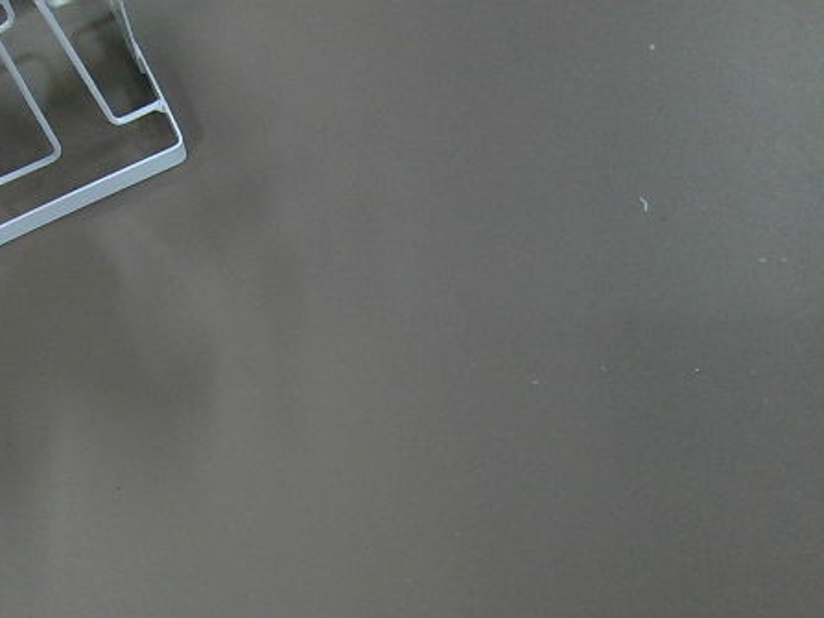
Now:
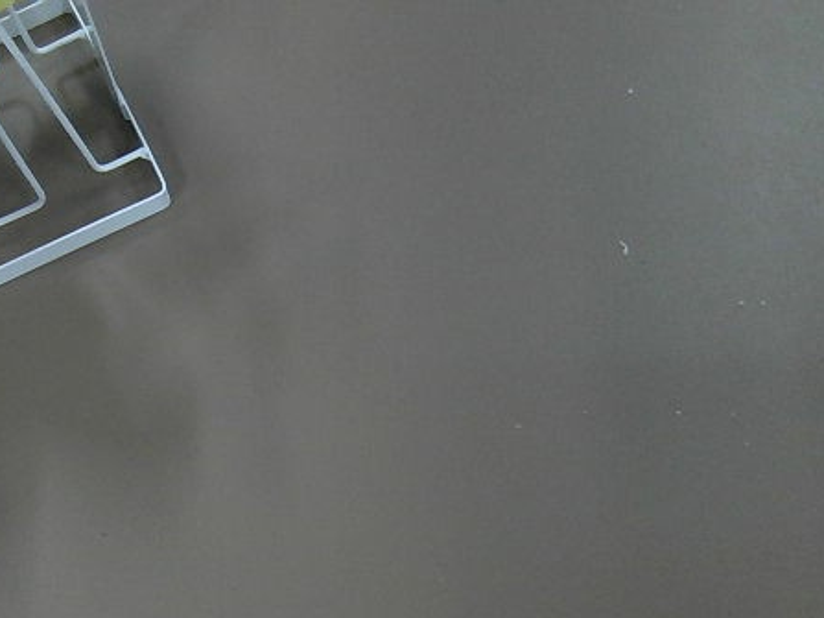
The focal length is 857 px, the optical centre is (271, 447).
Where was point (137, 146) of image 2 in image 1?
[153, 99]
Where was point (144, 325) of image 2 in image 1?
[159, 279]
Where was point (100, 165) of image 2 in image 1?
[116, 117]
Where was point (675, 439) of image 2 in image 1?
[694, 397]
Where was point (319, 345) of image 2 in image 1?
[335, 301]
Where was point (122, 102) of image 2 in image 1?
[138, 55]
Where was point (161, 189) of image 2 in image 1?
[177, 142]
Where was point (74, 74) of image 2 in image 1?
[90, 28]
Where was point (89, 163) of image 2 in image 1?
[105, 115]
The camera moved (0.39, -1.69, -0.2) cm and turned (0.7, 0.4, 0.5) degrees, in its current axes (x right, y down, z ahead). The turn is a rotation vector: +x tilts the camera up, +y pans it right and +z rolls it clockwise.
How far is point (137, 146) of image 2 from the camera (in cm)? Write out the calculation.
Match in image 1: (153, 99)
Lens distortion: small
Without the rotation = (153, 99) rotated by (-0.7, -0.4, -0.5) degrees = (145, 112)
Shift in y = 112 − 146 = -34 px
Pixels from centre = 112 − 447 = -335 px
Depth = (focal length × move down − pixels from centre × move ahead) ÷ shift = (857 × (-1.69) − (-335) × (-0.2)) ÷ (-34) = (-1448.33 − 67) ÷ (-34) = -1515.33 ÷ (-34) = 44.6 cm
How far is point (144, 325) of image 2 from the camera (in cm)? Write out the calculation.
Match in image 1: (159, 279)
Lens distortion: small
Without the rotation = (159, 279) rotated by (-0.7, -0.4, -0.5) degrees = (152, 291)
Shift in y = 291 − 325 = -34 px
Pixels from centre = 291 − 447 = -156 px
Depth = (focal length × move down − pixels from centre × move ahead) ÷ shift = (857 × (-1.69) − (-156) × (-0.2)) ÷ (-34) = (-1448.33 − 31.2) ÷ (-34) = -1479.53 ÷ (-34) = 43.5 cm
